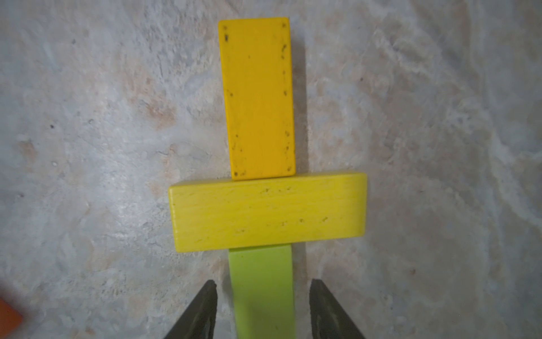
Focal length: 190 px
left/right distance from the fingertips to the lemon-yellow block seen at (268, 211)
I need it in cm. Return JSON. Use signs: + is right.
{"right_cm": 0.2}
left/right + up/down from the tool axis to the lime green block seen at (262, 293)
I need it in cm. Return JSON. Use signs: + is right and down.
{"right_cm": -0.1, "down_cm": 0.2}
How far to the side of the end effector does the golden-yellow block seen at (257, 97) lie? I need it in cm. Return JSON. Positive means right.
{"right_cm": -0.3}
How far forward must the end effector still travel before its fingertips draw level with the golden-yellow block seen at (257, 97)? I need it in cm. Return JSON.
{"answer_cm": 2.8}
Looking at the wrist camera feed, what's the up/down separation between the golden-yellow block seen at (257, 97) and the gripper's pointing line? I need it in cm. Return JSON. Use signs: + is down.
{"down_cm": -8.1}
Along the gripper's pointing direction, how far is the fingertip plane from the lemon-yellow block seen at (268, 211)? I need it in cm. Return JSON.
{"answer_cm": 1.2}
